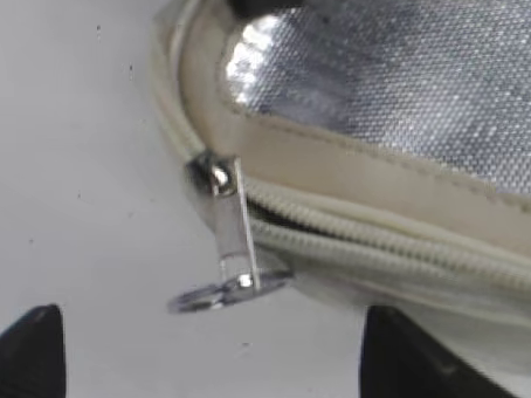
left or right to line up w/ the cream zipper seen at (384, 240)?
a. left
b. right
b. right
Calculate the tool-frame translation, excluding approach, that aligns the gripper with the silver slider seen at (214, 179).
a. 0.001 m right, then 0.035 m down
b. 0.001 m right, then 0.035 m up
b. 0.001 m right, then 0.035 m up
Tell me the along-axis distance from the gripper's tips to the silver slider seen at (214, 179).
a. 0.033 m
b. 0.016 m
b. 0.016 m
